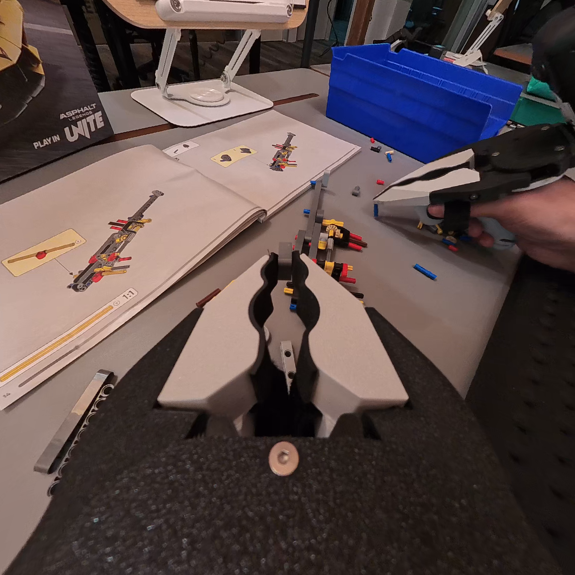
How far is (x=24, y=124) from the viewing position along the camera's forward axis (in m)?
0.261

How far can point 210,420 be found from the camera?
60 millimetres

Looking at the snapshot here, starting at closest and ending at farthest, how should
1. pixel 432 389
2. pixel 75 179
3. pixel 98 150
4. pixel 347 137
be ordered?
pixel 432 389 → pixel 75 179 → pixel 98 150 → pixel 347 137

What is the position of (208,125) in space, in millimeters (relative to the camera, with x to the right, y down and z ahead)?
(-132, -272, 415)

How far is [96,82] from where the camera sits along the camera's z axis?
1450mm

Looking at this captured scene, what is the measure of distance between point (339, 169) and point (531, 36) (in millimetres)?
4309

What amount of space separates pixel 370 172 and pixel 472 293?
0.236 m

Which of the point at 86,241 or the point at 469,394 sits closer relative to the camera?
the point at 469,394

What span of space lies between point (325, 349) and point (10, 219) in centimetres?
32.5

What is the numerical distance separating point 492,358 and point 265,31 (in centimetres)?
516.5

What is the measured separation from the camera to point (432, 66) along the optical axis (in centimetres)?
50.0

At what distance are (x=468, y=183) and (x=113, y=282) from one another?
327 mm

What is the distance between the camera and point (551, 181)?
0.677ft

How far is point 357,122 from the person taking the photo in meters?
0.469

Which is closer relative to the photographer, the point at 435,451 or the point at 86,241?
the point at 435,451

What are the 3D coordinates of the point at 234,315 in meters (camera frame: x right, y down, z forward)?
(-0.020, 0.010, 0.093)

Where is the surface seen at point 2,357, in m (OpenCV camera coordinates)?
(-0.190, 0.047, 0.166)

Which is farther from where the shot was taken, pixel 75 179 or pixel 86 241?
pixel 75 179

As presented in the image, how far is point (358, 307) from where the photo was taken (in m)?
0.096

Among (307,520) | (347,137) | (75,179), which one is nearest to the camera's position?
(307,520)

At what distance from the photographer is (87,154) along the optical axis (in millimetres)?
317

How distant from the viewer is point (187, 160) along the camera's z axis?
13.00 inches

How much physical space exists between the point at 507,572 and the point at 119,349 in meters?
0.210
